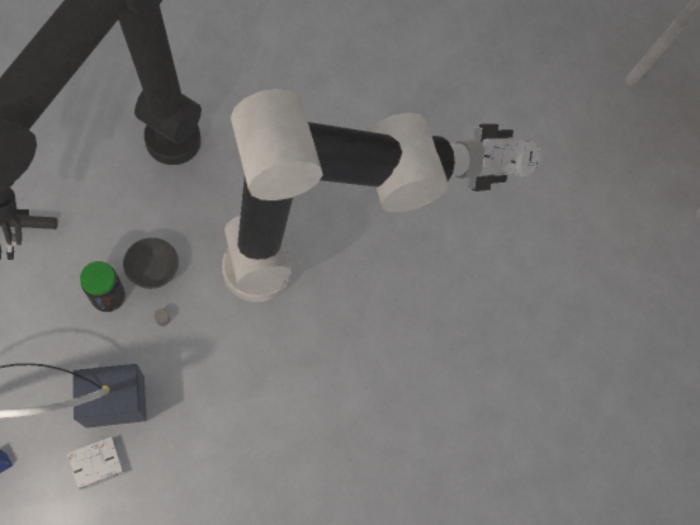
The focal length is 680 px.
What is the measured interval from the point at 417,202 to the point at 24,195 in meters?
0.85

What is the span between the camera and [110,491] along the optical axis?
1.21 meters

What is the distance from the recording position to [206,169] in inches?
58.83

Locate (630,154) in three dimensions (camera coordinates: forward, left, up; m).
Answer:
(1.682, -0.669, 0.257)

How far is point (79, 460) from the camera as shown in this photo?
3.933 feet

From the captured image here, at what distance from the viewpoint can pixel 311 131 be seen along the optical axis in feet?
3.20

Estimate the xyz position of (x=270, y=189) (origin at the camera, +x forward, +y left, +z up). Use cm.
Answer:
(97.6, 11.4, 10.4)

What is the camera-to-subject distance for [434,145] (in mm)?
1096

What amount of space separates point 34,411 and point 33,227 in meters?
0.55

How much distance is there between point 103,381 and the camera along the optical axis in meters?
1.18

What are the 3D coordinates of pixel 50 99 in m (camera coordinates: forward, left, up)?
(0.967, 0.432, 0.235)

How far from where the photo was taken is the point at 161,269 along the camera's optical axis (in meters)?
1.39

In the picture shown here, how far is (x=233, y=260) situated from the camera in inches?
50.95

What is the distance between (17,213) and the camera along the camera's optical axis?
1.06m

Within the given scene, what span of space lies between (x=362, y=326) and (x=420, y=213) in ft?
0.99
